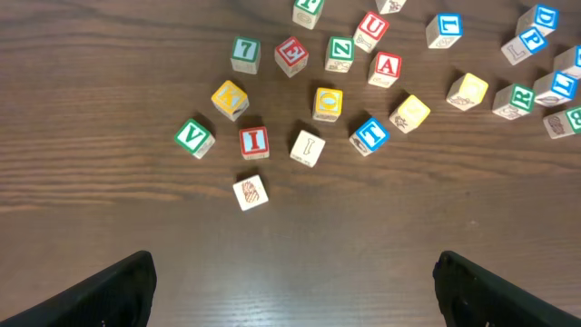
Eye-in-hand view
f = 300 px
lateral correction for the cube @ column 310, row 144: right
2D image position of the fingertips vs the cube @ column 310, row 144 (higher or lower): lower
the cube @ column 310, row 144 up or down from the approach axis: down
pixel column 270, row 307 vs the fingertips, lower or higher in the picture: lower
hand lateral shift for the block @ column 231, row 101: left: 3 in
